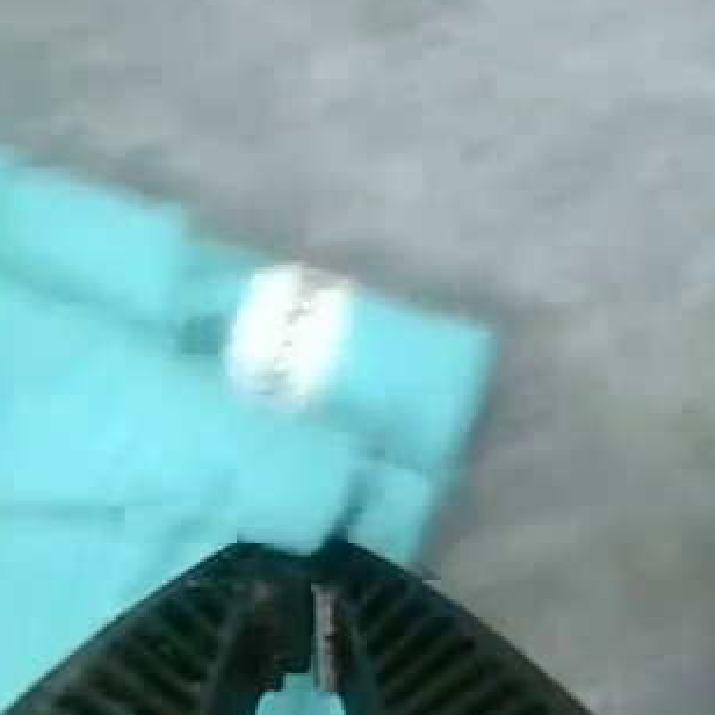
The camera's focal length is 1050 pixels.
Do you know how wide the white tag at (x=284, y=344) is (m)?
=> 0.013 metres
